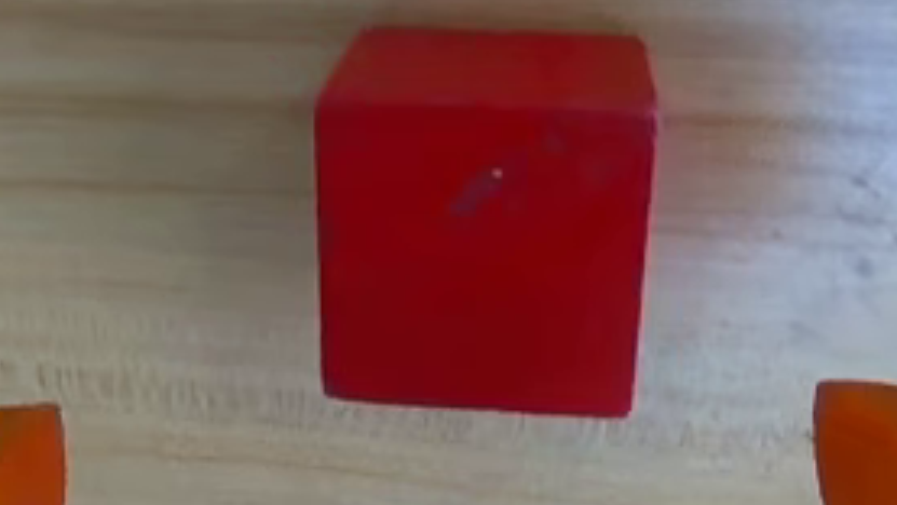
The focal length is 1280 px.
To fit around the red cube, the fingers should spread 39 millimeters.
The estimated depth of the red cube from the camera is 148 millimeters.
